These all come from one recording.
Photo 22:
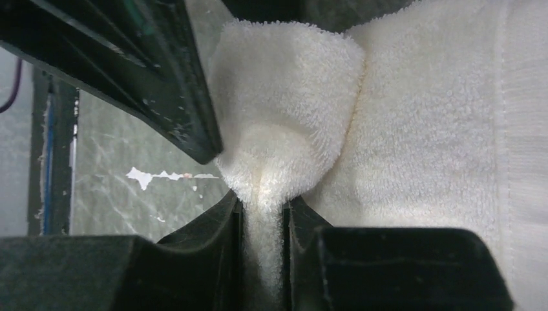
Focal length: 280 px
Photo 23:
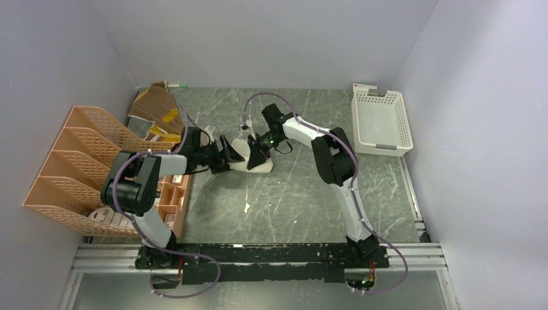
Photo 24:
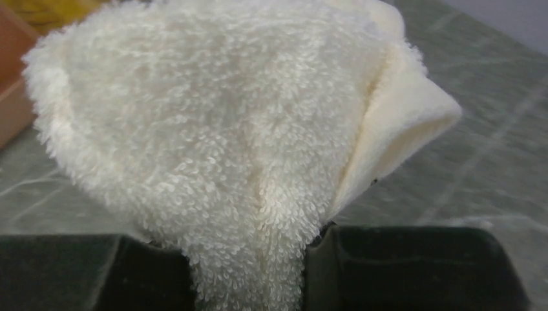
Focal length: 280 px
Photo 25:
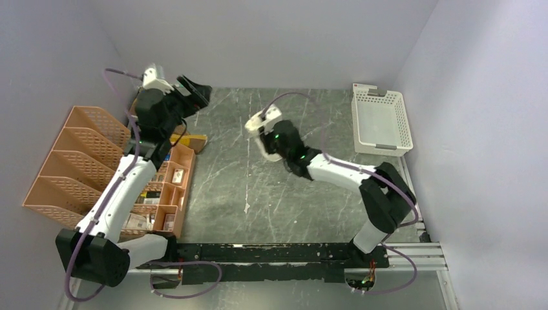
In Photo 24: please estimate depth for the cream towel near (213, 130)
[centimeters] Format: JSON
{"estimate_cm": 6.1}

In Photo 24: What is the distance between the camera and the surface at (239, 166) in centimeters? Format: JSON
{"estimate_cm": 6.2}

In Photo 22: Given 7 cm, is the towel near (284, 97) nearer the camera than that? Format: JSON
{"estimate": false}

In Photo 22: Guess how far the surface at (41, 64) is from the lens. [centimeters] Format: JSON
{"estimate_cm": 8.7}

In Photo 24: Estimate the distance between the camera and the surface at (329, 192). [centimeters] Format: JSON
{"estimate_cm": 6.7}

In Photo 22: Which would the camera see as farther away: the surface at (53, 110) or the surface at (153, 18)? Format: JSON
{"estimate": "surface at (53, 110)"}

